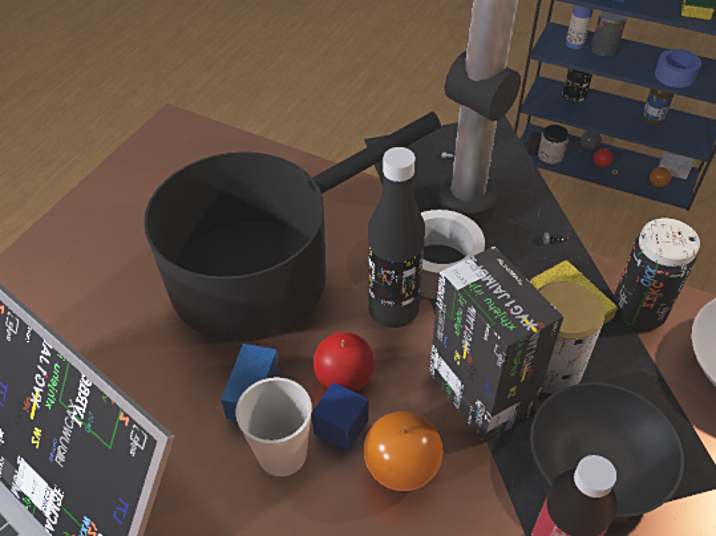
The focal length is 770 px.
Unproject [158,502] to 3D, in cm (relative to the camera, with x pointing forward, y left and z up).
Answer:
(75.5, 19.9, -23.4)

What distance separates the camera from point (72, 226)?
1.011 metres

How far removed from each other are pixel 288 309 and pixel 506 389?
0.271 metres

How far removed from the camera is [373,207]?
1.026 m

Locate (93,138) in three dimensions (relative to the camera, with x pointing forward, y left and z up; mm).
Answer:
(2608, 888, 433)

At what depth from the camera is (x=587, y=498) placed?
0.601m

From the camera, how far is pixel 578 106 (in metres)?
2.360

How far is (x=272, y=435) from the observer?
797 millimetres

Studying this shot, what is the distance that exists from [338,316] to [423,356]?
0.113 m

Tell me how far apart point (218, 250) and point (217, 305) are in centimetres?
15.6

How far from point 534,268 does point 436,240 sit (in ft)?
0.414

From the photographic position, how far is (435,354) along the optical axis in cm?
81.4

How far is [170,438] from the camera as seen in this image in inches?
23.85

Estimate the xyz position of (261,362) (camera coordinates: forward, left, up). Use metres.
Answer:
(0.818, 0.104, -0.102)

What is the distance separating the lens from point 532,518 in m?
0.738

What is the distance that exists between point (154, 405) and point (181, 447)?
0.208 feet

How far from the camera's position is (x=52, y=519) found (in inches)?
27.86
